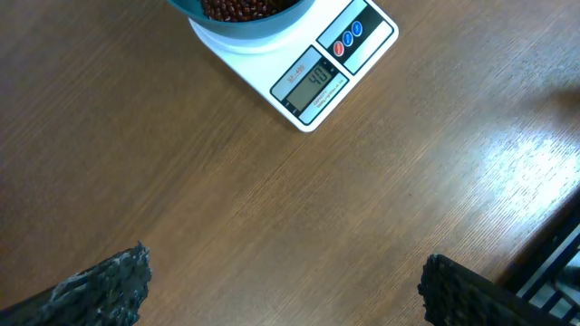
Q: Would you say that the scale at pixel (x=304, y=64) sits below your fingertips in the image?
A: No.
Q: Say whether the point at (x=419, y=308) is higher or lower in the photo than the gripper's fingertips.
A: The point at (x=419, y=308) is lower in the photo.
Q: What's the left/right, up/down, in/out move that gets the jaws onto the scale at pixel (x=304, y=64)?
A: Travel 15 mm right, 30 mm up and 253 mm forward.
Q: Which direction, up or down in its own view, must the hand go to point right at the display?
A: Shift up, then it points at the display.
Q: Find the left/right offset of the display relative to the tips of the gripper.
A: It's 28 mm right.
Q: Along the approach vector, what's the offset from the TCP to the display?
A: 247 mm from the fingertips.
